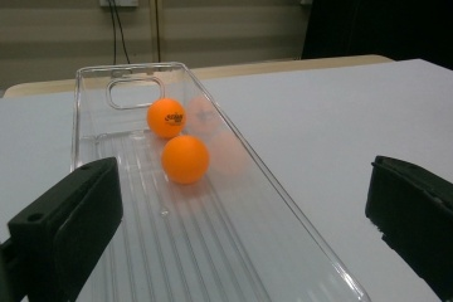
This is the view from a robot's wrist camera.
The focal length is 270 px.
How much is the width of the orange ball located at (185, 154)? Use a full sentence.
The span of the orange ball located at (185, 154) from edge to edge is 1.5 inches.
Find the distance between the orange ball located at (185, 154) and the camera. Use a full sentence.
Measured from the camera, the orange ball located at (185, 154) is 8.5 inches away.
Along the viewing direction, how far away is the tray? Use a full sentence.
The picture puts the tray at a depth of 7.8 inches.
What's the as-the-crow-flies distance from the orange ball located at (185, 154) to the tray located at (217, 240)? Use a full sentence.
The orange ball located at (185, 154) and the tray located at (217, 240) are 2.7 inches apart.
